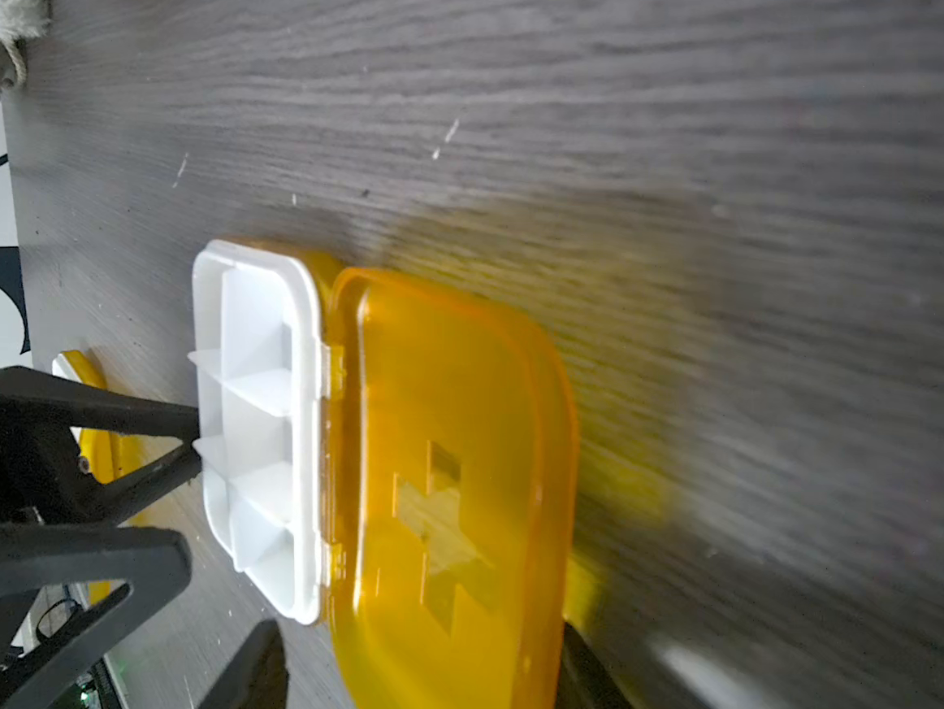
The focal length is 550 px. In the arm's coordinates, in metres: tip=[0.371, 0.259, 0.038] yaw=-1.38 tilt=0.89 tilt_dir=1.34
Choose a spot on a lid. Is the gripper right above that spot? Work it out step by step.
Lid: at (455, 474)
Spot straight below the gripper: (520, 589)
Gap right in the image ≈ -0.004 m
Gap up in the image ≈ 0.026 m
Image right, in the arm's axes = (cos(yaw), sin(yaw)) = (cos(-1.38), sin(-1.38)) = (0.190, -0.982)
Image up, in the arm's axes = (-sin(yaw), cos(yaw)) = (0.982, 0.190)
Move = gap right · image right + gap up · image up = -0.004 · (0.190, -0.982) + 0.026 · (0.982, 0.190) = (0.025, 0.009) m
Goal = tip + move = (0.371, 0.259) + (0.025, 0.009) = (0.396, 0.268) m
Length of the move = √(0.025² + 0.009²) = 0.027 m
Lined up (within 0.02 m)? 0.027 ≥ 0.02, so no
